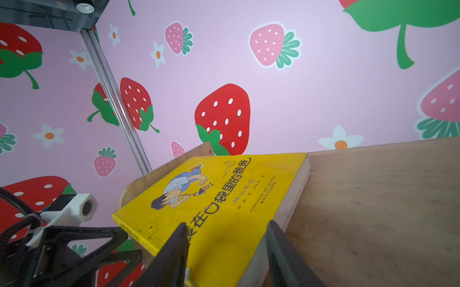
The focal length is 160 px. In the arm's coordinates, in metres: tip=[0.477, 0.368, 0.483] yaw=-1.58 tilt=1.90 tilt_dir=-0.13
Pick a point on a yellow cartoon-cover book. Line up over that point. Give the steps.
Yellow cartoon-cover book: at (223, 198)
Spot straight below the gripper: (232, 252)
Offset right in the image ≈ -0.003 m
Offset up in the image ≈ 0.053 m
Image right, in the arm's axes = (cos(yaw), sin(yaw)) = (cos(-1.58), sin(-1.58)) = (-0.009, -1.000)
Image up, in the arm's axes = (-sin(yaw), cos(yaw)) = (1.000, -0.009)
Move = offset right × image right + offset up × image up = -0.003 × (-0.009, -1.000) + 0.053 × (1.000, -0.009) = (0.053, 0.003) m
Goal = tip + move = (0.477, 0.368) + (0.053, 0.003) = (0.530, 0.371) m
Distance to move = √(0.053² + 0.003²) = 0.053 m
Lined up to begin with (within 0.02 m)? 0.053 ≥ 0.02, so no
